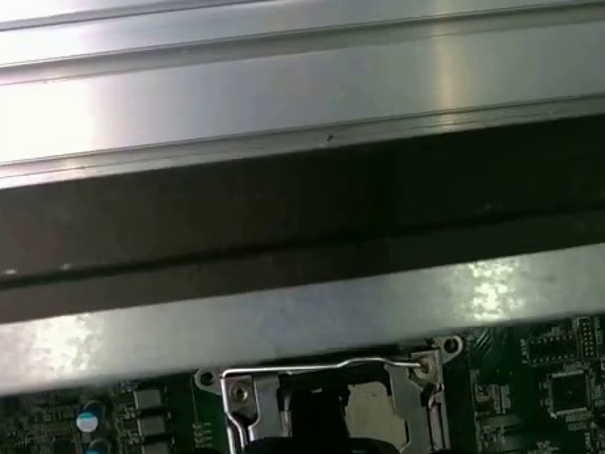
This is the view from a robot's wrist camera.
Please report the distance between the lens and the point at (139,413). Answer in a sentence.
Answer:
In this image, the depth of the point at (139,413) is roughly 194 mm.
What is the Euclidean distance between the point at (519,446) and the point at (592,429)? Answer in a sentence.
Answer:
The segment joining the point at (519,446) and the point at (592,429) has a length of 30 mm.
How much distance separates the camera from the point at (546,410)? Answer in a sentence.
Answer:
From where the picture was taken, the point at (546,410) is about 209 mm away.
Looking at this photo, what's the depth of the point at (59,441)? Answer in a sentence.
Answer:
As far as I can tell, the point at (59,441) is 196 mm from the camera.
how far the point at (139,413) from the point at (546,410)
Answer in a sentence.
Answer:
The point at (139,413) and the point at (546,410) sit about 158 mm from each other.
